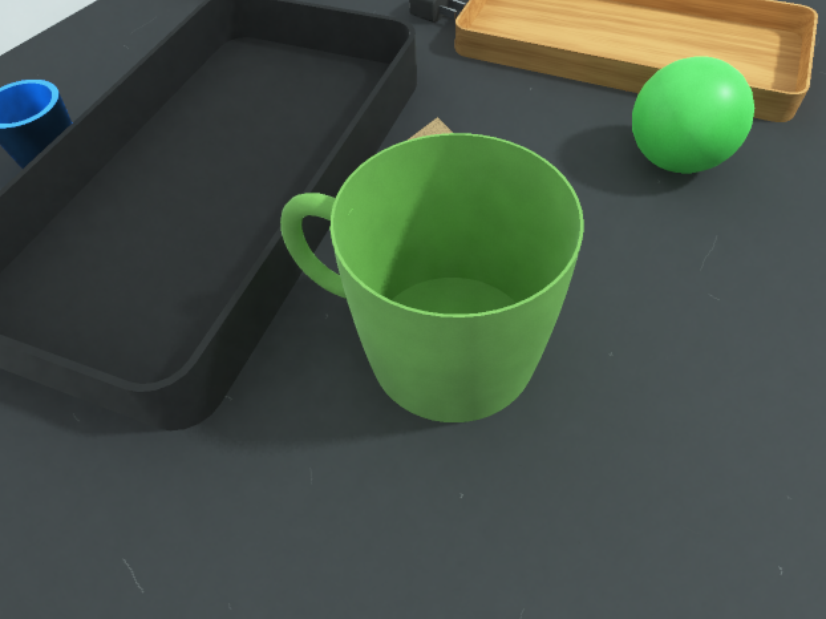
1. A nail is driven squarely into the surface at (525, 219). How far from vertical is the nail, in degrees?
About 87 degrees.
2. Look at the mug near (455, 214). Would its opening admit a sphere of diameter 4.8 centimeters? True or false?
True.
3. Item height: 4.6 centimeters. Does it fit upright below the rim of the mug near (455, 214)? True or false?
True.
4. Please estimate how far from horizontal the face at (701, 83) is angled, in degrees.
About 22 degrees.
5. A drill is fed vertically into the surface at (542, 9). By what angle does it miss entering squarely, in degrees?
About 0 degrees.
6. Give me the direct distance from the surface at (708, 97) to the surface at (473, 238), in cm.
About 15.4 centimeters.
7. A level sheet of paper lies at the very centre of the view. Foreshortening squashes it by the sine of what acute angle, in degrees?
About 54 degrees.
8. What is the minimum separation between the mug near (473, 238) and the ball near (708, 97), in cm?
About 12.1 centimeters.
